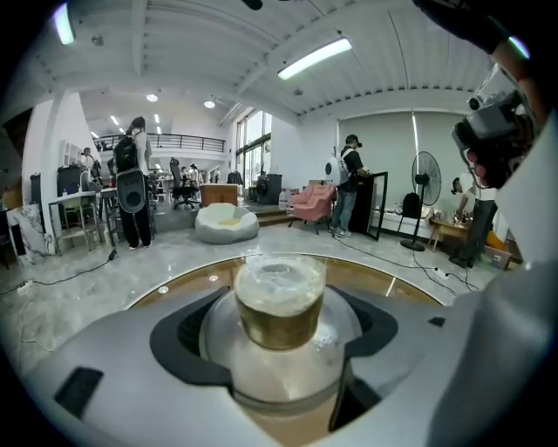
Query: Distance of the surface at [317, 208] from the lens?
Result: 2.103 meters.
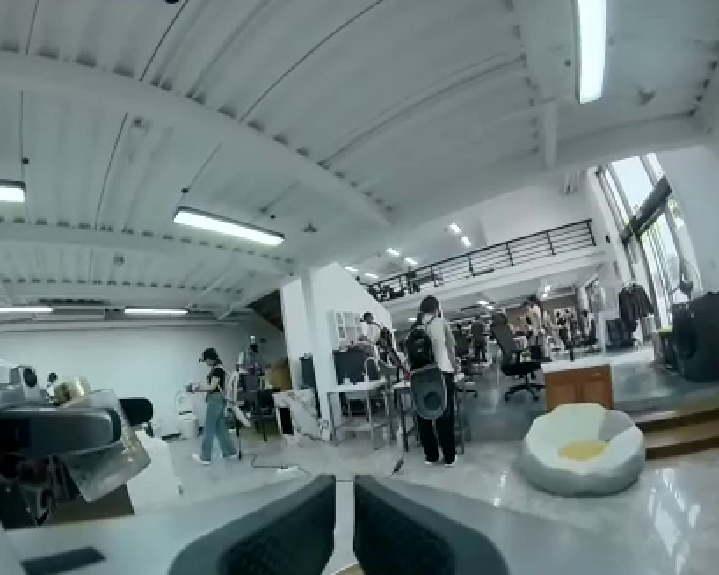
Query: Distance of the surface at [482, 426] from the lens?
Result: 2.582 meters.
